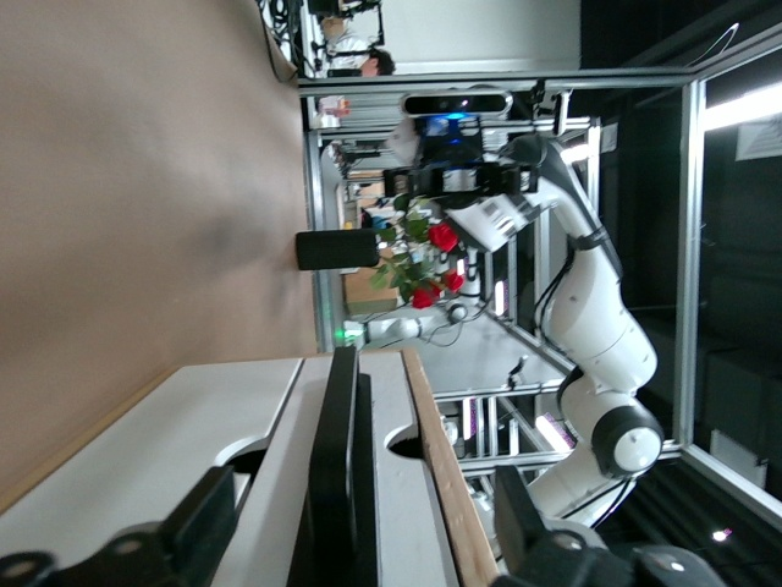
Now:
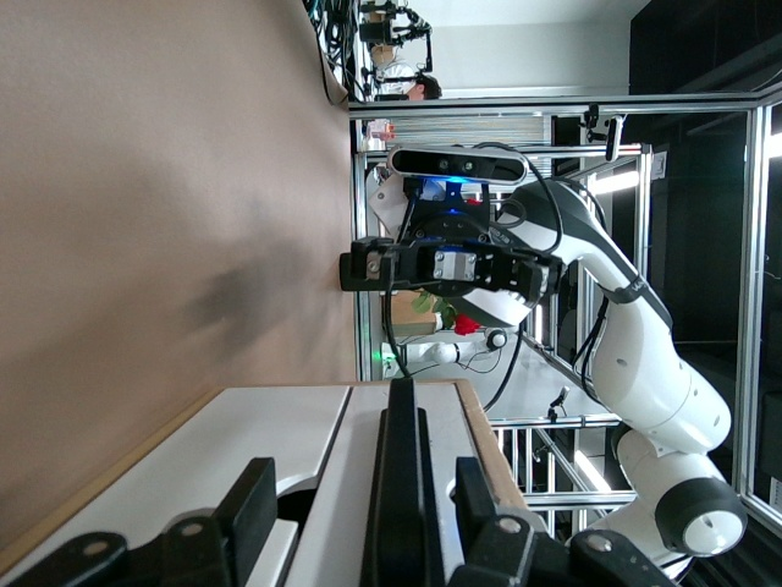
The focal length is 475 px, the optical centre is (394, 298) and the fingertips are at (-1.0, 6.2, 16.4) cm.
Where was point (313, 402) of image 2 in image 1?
[267, 375]
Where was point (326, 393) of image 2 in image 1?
[280, 365]
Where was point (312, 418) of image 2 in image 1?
[265, 388]
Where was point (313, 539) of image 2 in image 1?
[261, 492]
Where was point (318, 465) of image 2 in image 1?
[269, 428]
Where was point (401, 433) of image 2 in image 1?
[340, 393]
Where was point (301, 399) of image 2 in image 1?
[255, 372]
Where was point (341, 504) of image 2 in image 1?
[288, 461]
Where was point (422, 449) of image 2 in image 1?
[357, 405]
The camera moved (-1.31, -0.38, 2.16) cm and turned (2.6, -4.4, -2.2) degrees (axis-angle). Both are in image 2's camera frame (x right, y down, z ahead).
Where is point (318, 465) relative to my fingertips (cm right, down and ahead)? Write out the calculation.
Same point in image 1: (269, 428)
Lens distortion: small
Without the rotation = (269, 428) rotated by (-2.6, 4.4, 2.2) degrees = (301, 445)
Disparity in y = 445 - 465 = -20 px
Pixels from centre = 445 - 298 = 147 px
Depth = (focal length * move down - pixels from centre * move ahead) / disparity = (475 * (-0.38) - 147 * 2.16) / (-20) = (-180.5 - 317.52) / (-20) = -498.02 / (-20) = 24.9 cm
Right of the camera = (x - centre x) * depth / focal length = (318 - 394) * 24.9 / 475 = -4.0 cm
Down from the camera = (y - centre y) * depth / focal length = (465 - 298) * 24.9 / 475 = 8.8 cm
From the fingertips = (right, down, depth) - fingertips = (-4.0, 8.8, 24.9) - (-1.0, 6.2, 16.4) = (-3.0, 2.6, 8.5) cm
Between the fingers? no
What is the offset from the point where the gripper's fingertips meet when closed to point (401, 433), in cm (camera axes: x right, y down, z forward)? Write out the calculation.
Same point in image 1: (340, 393)
Lens distortion: small
Without the rotation = (340, 393) rotated by (-2.6, 4.4, 2.2) degrees = (372, 414)
Disparity in x = 372 - 401 = -29 px
Pixels from centre = 372 - 394 = -22 px
Depth = (focal length * move right - pixels from centre * move ahead) / disparity = (475 * (-1.31) - (-22) * 2.16) / (-29) = (-622.25 - (-47.52)) / (-29) = -574.73 / (-29) = 19.8 cm
Right of the camera = (x - centre x) * depth / focal length = (401 - 394) * 19.8 / 475 = 0.3 cm
Down from the camera = (y - centre y) * depth / focal length = (433 - 298) * 19.8 / 475 = 5.6 cm
From the fingertips = (right, down, depth) - fingertips = (0.3, 5.6, 19.8) - (-1.0, 6.2, 16.4) = (1.3, -0.6, 3.4) cm
Between the fingers? no
